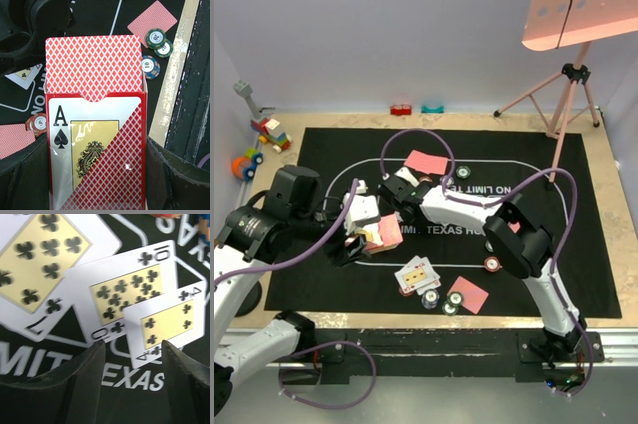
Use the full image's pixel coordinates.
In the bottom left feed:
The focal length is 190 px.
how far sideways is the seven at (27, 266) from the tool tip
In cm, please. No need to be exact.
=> 6cm to the left
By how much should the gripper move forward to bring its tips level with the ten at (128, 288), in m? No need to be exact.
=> about 0.03m
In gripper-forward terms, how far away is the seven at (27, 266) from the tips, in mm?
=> about 15mm
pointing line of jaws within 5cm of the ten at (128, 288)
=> yes
